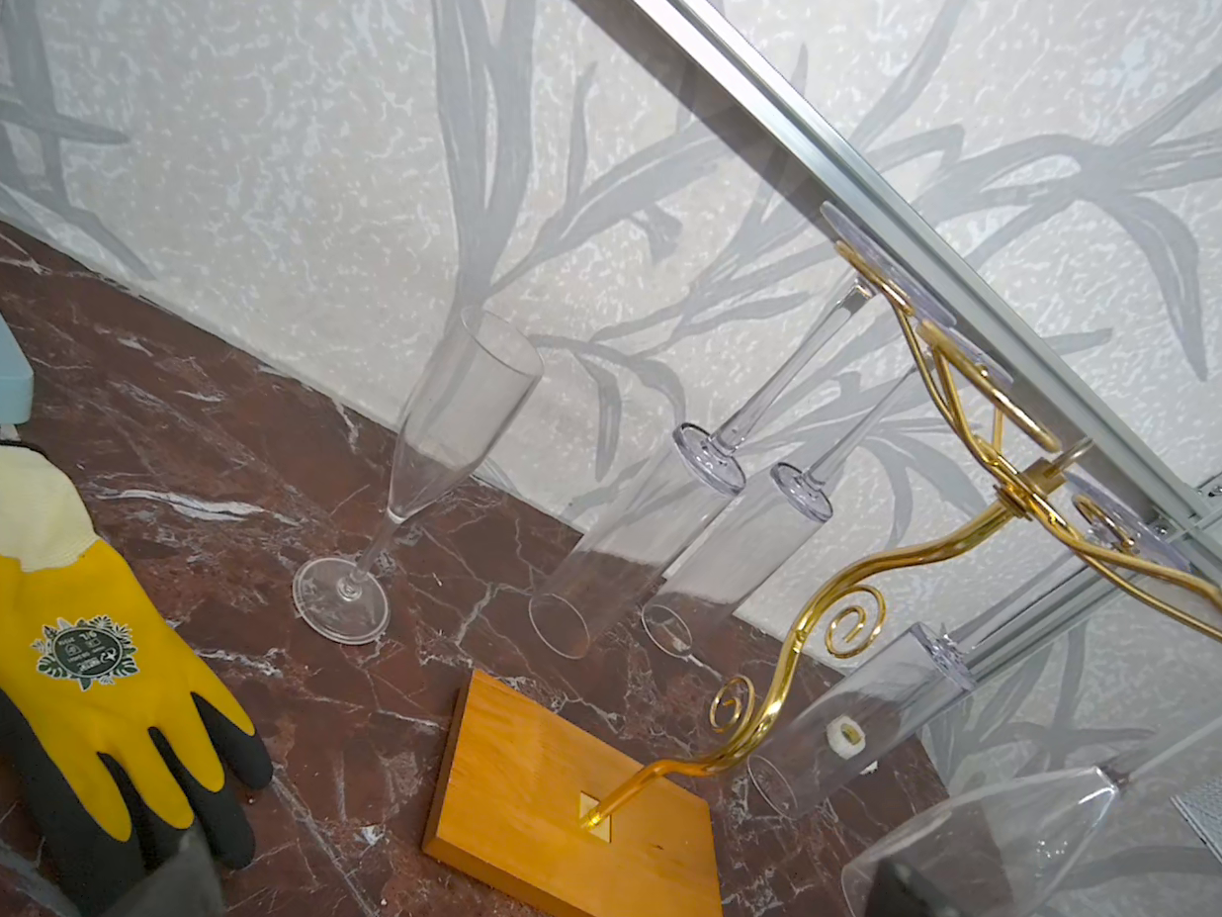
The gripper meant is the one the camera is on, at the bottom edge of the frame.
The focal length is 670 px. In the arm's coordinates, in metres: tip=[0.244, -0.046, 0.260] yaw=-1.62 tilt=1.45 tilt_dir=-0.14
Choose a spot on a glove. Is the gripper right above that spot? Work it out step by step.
Glove: pixel (40, 660)
Where the gripper would land: below the picture
Offset right in the picture: about -0.109 m
Offset up in the picture: about 0.154 m
Picture right, in the arm's axes = (cos(yaw), sin(yaw)) = (cos(-1.62), sin(-1.62)) = (-0.049, -0.999)
Picture up, in the arm's axes = (-sin(yaw), cos(yaw)) = (0.999, -0.049)
Move = offset right * picture right + offset up * picture up = -0.109 * (-0.049, -0.999) + 0.154 * (0.999, -0.049) = (0.159, 0.101) m
Target = tip + move = (0.244, -0.046) + (0.159, 0.101) = (0.403, 0.055) m
Length of the move = sqrt(0.159^2 + 0.101^2) = 0.188 m
Lined up (within 0.02 m)? 0.188 >= 0.02, so no
